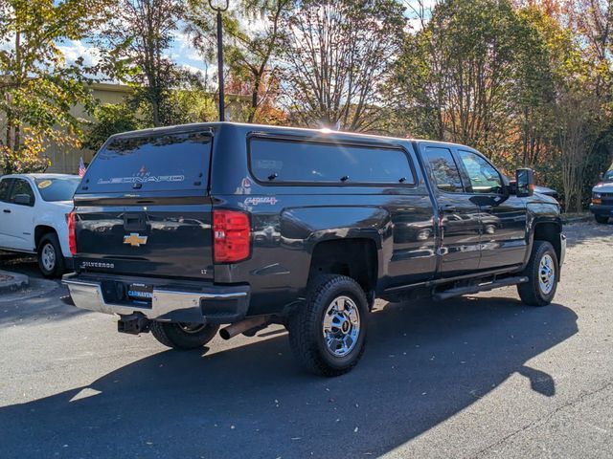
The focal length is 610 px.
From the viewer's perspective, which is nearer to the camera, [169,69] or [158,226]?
[158,226]

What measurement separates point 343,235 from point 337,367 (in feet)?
3.58

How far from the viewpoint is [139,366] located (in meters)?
5.44

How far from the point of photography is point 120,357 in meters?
5.72

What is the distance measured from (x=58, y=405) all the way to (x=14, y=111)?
329 inches

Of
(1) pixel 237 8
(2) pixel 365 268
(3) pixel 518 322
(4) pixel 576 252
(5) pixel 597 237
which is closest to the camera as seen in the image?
(2) pixel 365 268

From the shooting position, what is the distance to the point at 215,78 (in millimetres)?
21547

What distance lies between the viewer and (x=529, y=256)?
750 centimetres

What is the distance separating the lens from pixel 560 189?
22.3m

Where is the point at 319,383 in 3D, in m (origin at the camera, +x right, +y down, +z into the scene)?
(0.10, 1.24, 4.91)

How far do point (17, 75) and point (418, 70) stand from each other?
11.2m

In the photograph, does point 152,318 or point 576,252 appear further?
point 576,252

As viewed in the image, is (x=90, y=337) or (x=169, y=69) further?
(x=169, y=69)

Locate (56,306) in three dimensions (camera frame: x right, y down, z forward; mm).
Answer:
(-3267, 1009, 8008)

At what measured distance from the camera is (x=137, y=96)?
19.9 meters

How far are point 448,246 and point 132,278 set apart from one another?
3.19m

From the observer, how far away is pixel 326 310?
4.98 m

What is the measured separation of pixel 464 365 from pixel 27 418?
3458 mm

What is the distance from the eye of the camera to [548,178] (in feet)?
72.3

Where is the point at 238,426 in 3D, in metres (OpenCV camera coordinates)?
(-0.45, 1.31, 4.05)

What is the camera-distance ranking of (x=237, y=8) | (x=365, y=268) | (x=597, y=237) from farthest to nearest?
(x=237, y=8) → (x=597, y=237) → (x=365, y=268)

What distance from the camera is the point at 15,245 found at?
35.7ft

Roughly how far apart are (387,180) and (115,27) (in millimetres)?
15408
